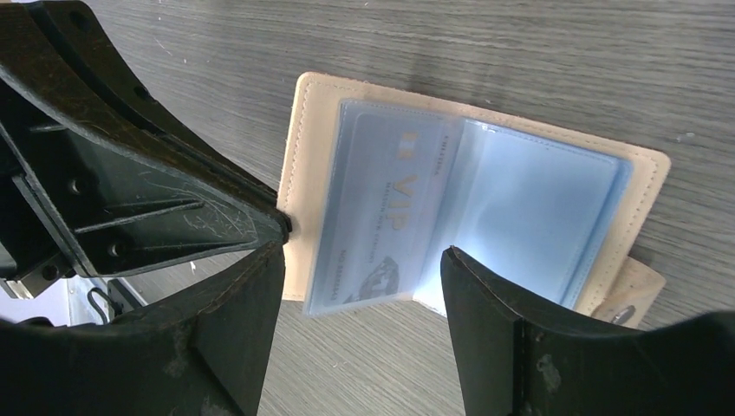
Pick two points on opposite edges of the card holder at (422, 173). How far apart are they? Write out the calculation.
True size: about 13.7 cm
Edges: (280, 188), (626, 252)
Size in pixels = sqrt((626 - 280)^2 + (252 - 188)^2) = 352 px
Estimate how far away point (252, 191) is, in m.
0.152
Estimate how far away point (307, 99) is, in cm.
13.3
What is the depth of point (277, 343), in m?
0.299
